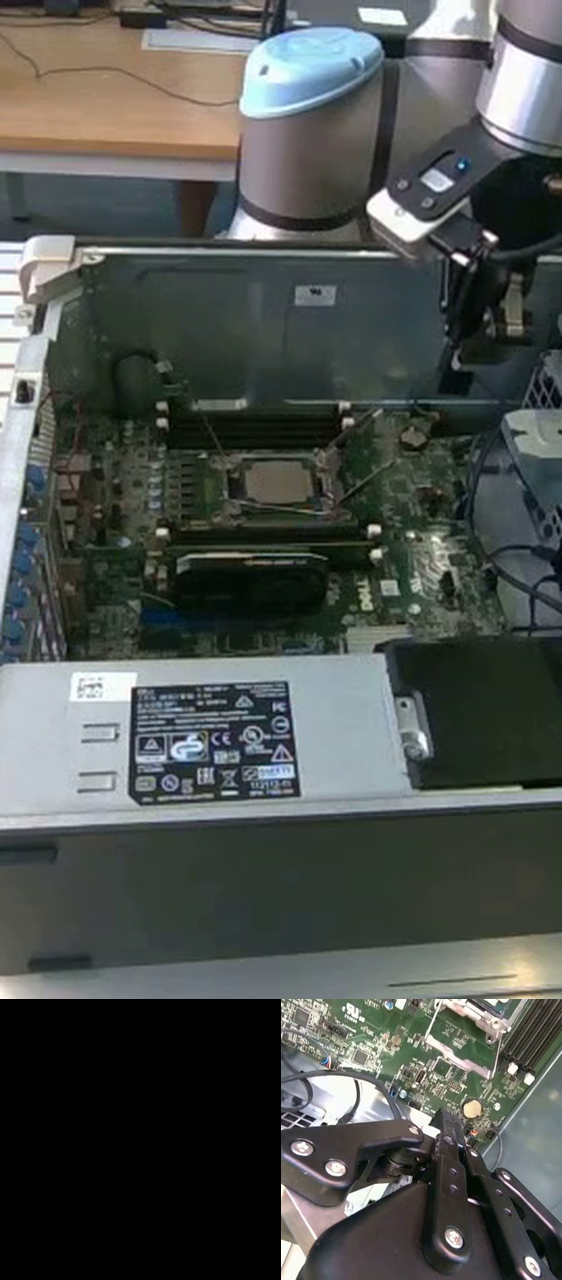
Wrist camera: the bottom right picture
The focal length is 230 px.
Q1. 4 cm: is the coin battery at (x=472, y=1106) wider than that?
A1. no

